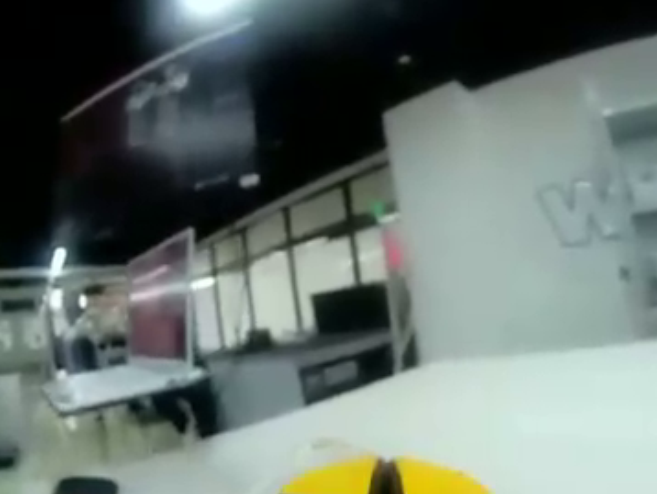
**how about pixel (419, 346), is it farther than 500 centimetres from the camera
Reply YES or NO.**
NO

